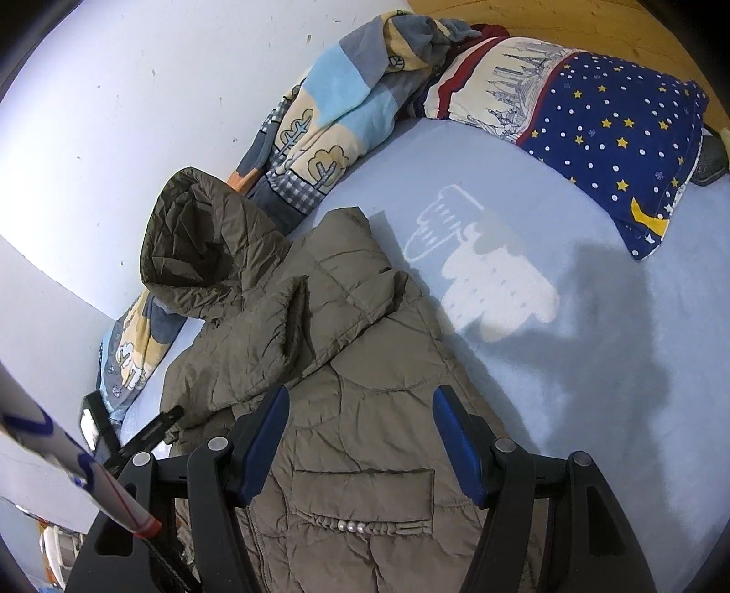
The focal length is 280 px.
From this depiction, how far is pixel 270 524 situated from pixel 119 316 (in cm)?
142.6

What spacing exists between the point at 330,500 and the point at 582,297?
284 millimetres

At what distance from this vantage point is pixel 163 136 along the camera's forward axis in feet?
2.091

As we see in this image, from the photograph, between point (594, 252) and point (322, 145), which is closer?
point (594, 252)

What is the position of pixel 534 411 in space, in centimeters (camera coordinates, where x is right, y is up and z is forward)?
(13.5, -7.5, 17.7)

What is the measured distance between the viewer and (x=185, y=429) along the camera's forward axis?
332 mm

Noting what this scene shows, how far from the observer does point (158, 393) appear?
2.003ft

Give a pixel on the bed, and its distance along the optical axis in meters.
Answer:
[593,388], 0.156 meters

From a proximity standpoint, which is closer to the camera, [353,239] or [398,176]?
[353,239]

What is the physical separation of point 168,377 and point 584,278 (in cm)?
65.1

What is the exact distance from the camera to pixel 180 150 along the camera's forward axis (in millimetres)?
705

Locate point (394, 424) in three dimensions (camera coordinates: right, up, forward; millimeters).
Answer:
(26, -87, 207)

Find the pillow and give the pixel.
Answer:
[616, 118]

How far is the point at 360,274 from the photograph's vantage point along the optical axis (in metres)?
0.291

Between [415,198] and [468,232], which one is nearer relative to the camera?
[468,232]

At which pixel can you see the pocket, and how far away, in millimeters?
(362, 497), 189 millimeters

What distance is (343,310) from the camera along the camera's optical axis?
280mm

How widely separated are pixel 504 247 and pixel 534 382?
14.4 centimetres

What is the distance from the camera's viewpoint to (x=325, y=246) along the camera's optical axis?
1.100 ft

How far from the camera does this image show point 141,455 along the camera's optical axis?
6.0 centimetres
